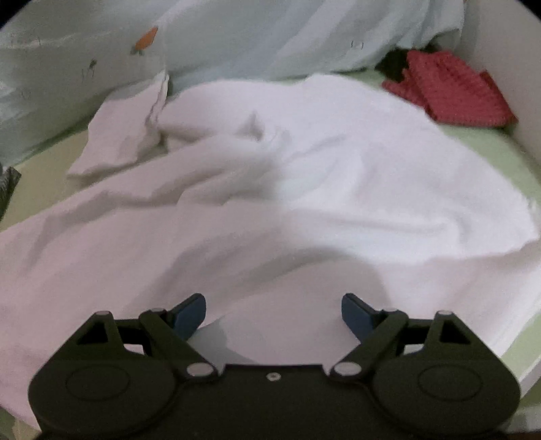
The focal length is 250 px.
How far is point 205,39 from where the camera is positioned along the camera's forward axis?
0.34 meters

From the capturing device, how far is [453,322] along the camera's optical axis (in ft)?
0.23

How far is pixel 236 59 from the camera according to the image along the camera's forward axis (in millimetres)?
397

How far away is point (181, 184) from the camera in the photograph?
217 millimetres

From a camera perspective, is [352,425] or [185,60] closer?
[352,425]

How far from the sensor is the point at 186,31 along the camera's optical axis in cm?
31.1

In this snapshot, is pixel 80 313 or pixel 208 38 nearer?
pixel 80 313

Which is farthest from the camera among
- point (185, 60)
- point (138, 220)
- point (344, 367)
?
point (185, 60)

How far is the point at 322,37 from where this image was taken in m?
0.39

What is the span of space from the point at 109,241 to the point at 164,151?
0.436 feet

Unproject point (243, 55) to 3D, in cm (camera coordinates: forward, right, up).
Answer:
(39.3, -6.3, 34.3)

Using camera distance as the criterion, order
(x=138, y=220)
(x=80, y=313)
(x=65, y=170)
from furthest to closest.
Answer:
(x=65, y=170)
(x=138, y=220)
(x=80, y=313)

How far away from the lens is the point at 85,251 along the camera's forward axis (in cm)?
18.9

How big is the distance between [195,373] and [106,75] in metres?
0.52

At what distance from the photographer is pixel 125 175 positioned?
0.23 metres

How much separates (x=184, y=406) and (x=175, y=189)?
0.21 meters

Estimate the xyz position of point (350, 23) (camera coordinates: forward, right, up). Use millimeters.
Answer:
(361, 152, 428)

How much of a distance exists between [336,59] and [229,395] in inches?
22.82

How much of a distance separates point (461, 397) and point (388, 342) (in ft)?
0.10

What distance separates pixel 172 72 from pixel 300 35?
10.17 inches

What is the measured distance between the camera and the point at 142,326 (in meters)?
0.07

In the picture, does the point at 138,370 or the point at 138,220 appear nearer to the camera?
the point at 138,370

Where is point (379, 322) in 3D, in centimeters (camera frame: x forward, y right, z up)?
(9.0, 4.1, -3.6)
